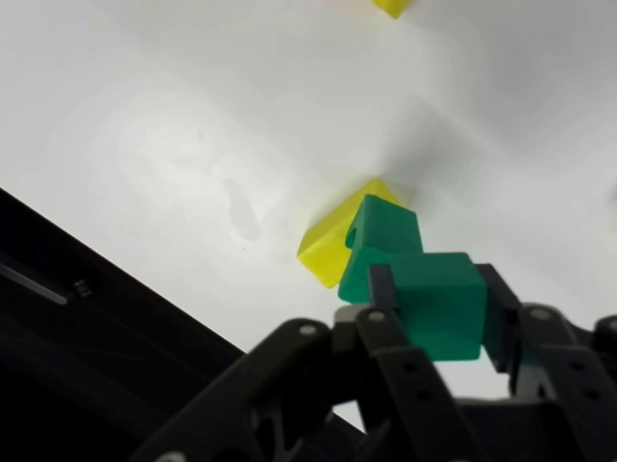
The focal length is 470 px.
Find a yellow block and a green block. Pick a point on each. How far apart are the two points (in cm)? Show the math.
Yellow block: pixel (322, 254), depth: about 26.2 cm
Green block: pixel (439, 284), depth: about 15.0 cm
Difference across the image: about 4.3 cm
Depth difference = 26.2 - 15.0 = 11.2 cm
Total distance = sqrt(difference across the image^2 + depth difference^2) = sqrt(4.3^2 + 11.2^2) = 12.0 cm
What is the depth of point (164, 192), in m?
0.284
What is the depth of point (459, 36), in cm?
23.7
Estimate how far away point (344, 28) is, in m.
0.239
